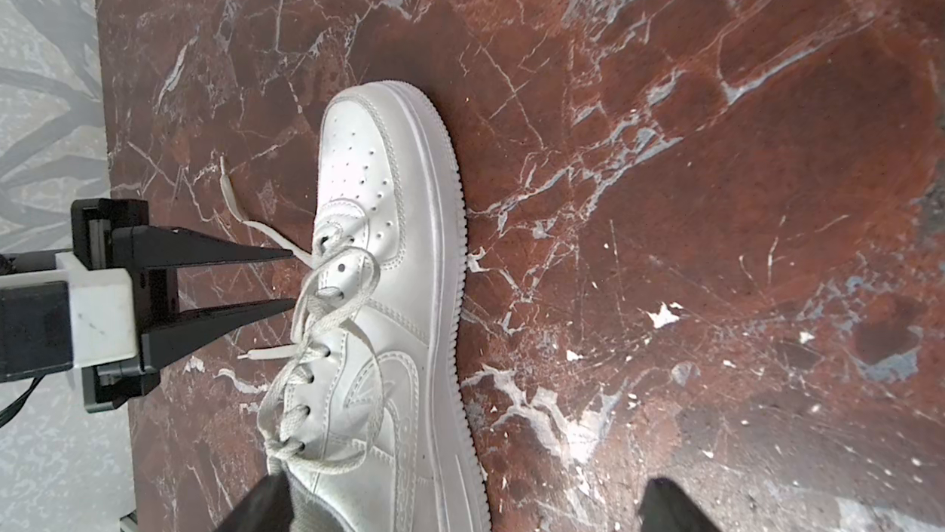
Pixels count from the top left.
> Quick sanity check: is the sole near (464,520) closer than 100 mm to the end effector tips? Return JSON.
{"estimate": false}
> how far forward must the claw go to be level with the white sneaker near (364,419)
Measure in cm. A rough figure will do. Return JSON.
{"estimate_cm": 11}
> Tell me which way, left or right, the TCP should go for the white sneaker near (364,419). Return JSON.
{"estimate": "left"}
